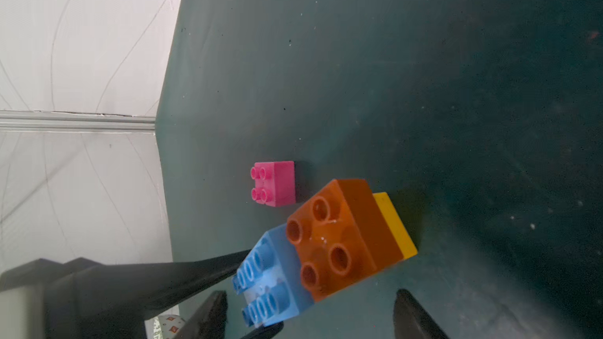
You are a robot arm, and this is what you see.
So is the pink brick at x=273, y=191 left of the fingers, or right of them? From what I can see, left.
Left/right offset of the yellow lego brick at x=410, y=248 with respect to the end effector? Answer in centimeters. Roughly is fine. Close to 5 cm to the right.
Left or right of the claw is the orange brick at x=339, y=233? Right!
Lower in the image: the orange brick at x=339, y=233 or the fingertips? In the image, the fingertips appear lower than the orange brick at x=339, y=233.
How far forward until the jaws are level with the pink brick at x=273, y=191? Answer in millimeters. I'd say 107 mm.
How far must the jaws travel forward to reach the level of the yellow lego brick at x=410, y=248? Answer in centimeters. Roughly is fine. Something like 4 cm.
